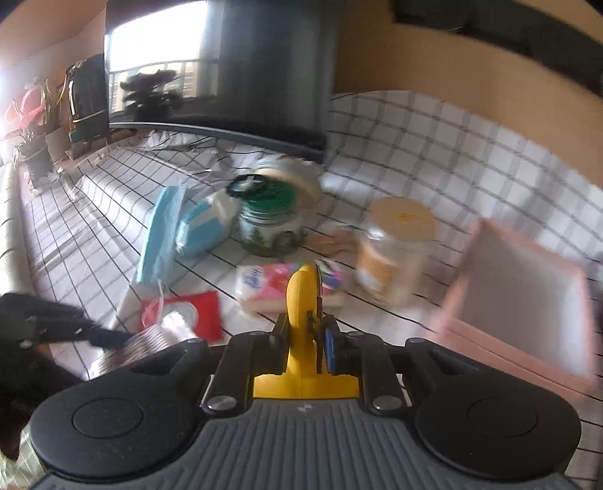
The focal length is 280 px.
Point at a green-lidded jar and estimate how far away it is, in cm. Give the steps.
Location: (271, 222)
Edges: (265, 183), (275, 256)
Apparent span = sqrt((275 - 265)^2 + (256 - 183)^2) = 74 px
True span: about 9.0 cm
Distance = focal length * true span / apparent span = 280 * 9.0 / 74 = 34.1 cm
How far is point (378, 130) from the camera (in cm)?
41.6
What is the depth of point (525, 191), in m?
0.315
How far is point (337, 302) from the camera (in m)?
0.298
